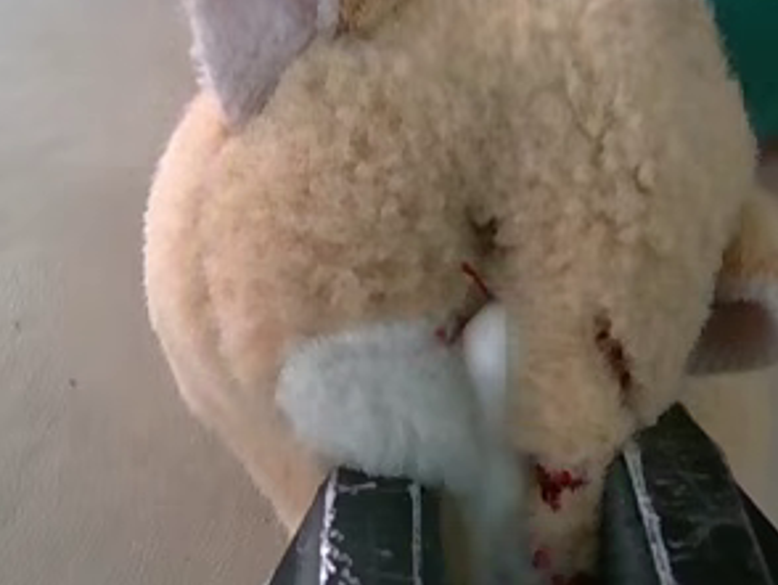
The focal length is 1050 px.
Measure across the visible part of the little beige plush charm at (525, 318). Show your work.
Real size ~ 5.3 cm
Endpoints: (143, 234), (755, 370)
Size in the image = sqrt((755 - 143)**2 + (370 - 234)**2) = 627 px
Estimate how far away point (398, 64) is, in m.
0.075
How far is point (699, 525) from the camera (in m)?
0.068
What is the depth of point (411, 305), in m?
0.074
